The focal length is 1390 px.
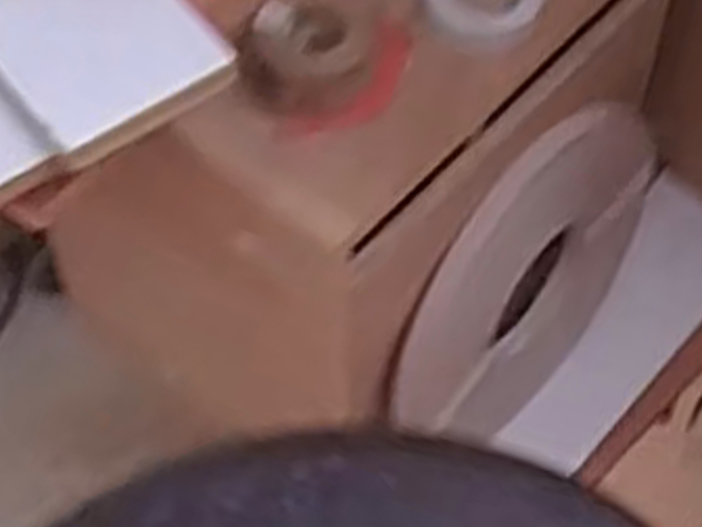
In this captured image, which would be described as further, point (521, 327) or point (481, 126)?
point (521, 327)

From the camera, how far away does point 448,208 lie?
1.188m

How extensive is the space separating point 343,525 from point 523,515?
0.040 m

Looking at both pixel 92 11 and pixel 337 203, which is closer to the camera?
pixel 92 11

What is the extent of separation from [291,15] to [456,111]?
0.485 ft

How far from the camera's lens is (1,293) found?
1670mm

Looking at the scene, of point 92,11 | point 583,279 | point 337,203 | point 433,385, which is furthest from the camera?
point 583,279

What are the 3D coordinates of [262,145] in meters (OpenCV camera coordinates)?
(-0.068, -0.091, 1.092)

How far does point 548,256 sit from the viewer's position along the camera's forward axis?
1.385m

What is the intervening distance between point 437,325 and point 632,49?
1.052 ft

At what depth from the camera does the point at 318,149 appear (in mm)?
1092

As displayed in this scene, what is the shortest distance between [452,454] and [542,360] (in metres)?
1.185

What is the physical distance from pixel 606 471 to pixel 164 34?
80.2cm

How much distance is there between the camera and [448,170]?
1.157 metres

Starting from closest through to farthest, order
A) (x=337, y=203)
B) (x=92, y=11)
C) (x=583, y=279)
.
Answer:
(x=92, y=11) < (x=337, y=203) < (x=583, y=279)

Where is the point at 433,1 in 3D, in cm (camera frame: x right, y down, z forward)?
(6.7, -21.3, 113.6)

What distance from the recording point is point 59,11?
0.984m

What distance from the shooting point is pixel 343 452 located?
0.989 ft

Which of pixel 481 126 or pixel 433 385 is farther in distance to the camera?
pixel 433 385

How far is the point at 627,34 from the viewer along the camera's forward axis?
4.181 ft

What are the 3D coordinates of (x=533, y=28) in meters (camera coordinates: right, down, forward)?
(0.149, -0.192, 1.137)

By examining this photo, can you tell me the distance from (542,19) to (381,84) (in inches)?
5.93

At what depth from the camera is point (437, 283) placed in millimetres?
1236
